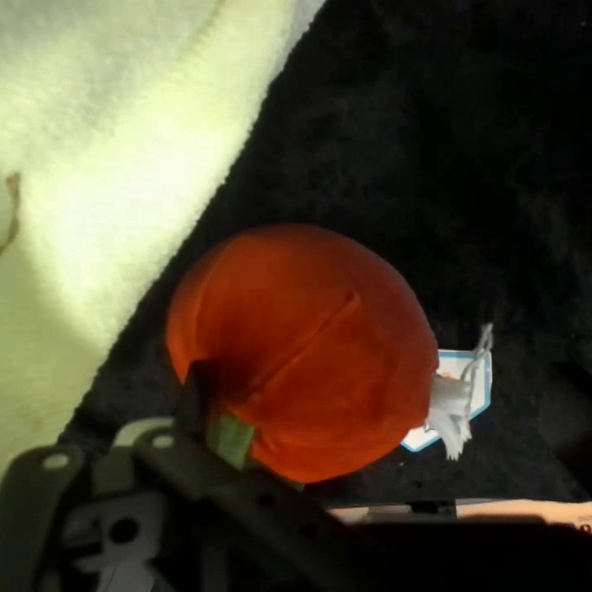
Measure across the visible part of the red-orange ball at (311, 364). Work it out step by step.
True size ~ 7.4 cm
Endpoints: (238, 235), (367, 464)
Size in the image = sqrt((367 - 238)**2 + (464 - 235)**2) = 263 px
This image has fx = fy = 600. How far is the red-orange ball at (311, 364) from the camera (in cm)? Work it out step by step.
Depth = focal length * true size / size in the image = 600 * 7.4 / 263 = 16.9 cm
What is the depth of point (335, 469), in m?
0.166
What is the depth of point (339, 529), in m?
0.085
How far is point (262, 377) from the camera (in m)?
0.155
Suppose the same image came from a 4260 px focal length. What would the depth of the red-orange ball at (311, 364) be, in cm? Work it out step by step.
Depth = focal length * true size / size in the image = 4260 * 7.4 / 263 = 119.9 cm
